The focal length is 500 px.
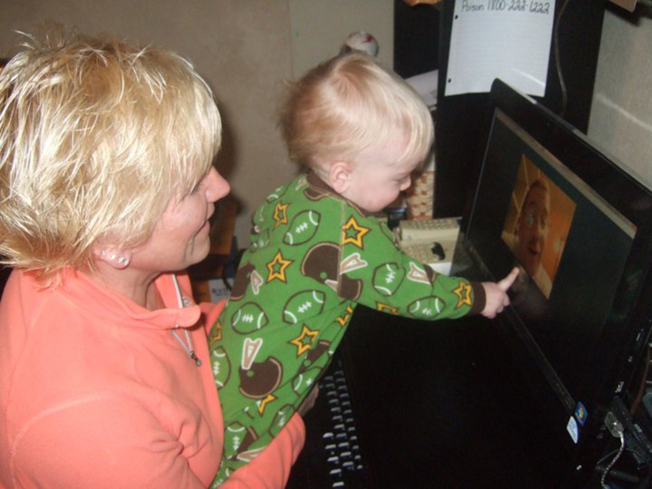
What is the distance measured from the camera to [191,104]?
0.60m

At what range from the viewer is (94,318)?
0.61 m

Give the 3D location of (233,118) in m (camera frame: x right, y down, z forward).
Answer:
(-0.32, -0.43, 1.73)

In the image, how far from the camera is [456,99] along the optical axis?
1.05 m

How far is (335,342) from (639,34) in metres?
0.73

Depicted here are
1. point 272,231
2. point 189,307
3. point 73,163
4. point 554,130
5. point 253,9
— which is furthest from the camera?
point 253,9

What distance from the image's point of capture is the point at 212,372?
33.5 inches

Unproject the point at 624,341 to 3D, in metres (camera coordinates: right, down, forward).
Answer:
(0.30, 0.10, 0.51)

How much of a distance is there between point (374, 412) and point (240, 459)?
234mm

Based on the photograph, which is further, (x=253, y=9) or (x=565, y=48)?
(x=253, y=9)

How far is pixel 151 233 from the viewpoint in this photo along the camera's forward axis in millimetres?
618

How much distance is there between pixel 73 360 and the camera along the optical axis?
0.56m

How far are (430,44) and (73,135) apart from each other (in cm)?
108

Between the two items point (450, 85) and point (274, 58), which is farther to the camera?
point (274, 58)

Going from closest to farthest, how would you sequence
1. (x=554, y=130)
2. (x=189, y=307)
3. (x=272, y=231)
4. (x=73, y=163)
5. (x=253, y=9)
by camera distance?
(x=73, y=163) < (x=554, y=130) < (x=189, y=307) < (x=272, y=231) < (x=253, y=9)

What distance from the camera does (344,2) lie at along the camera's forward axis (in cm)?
151

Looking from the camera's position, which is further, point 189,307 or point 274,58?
point 274,58

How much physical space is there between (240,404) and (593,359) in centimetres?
54

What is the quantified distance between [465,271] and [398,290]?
275mm

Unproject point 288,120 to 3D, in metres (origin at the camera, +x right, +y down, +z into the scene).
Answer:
(-0.07, -0.24, 0.96)

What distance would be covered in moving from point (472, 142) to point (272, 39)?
792 millimetres

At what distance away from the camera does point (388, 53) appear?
160cm

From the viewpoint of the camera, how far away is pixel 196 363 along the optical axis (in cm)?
82
